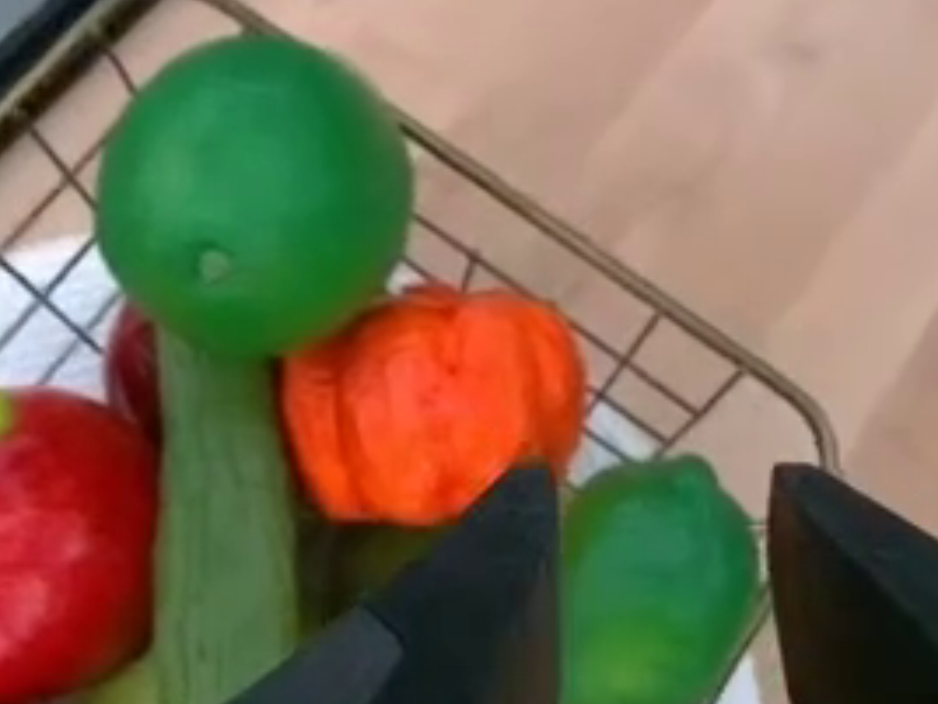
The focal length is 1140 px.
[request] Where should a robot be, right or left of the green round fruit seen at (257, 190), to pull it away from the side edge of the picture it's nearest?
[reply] right
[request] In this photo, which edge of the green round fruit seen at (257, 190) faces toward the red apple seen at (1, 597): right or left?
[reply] left
